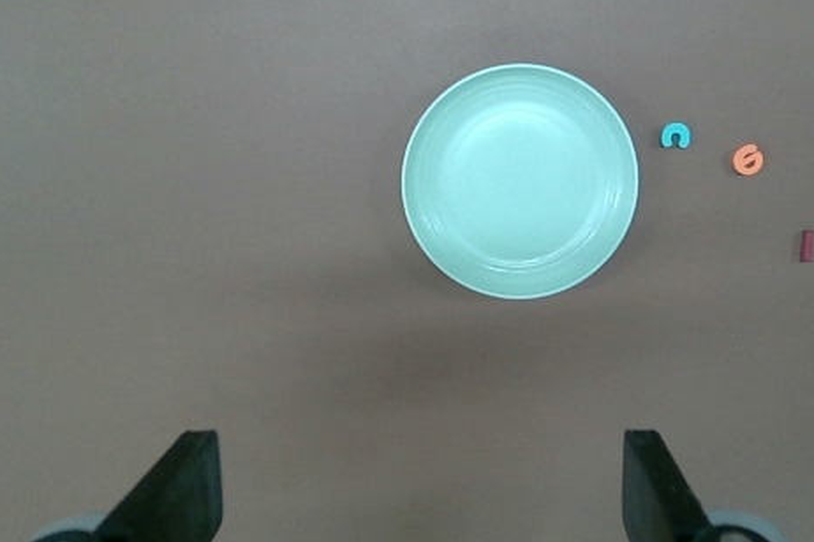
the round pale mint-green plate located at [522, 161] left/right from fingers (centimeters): right by 5.7
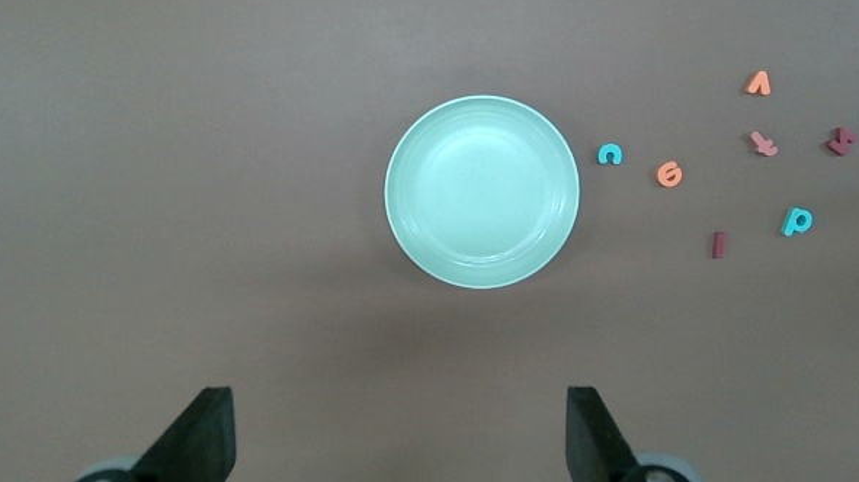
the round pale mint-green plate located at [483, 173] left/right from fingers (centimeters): right by 5.7
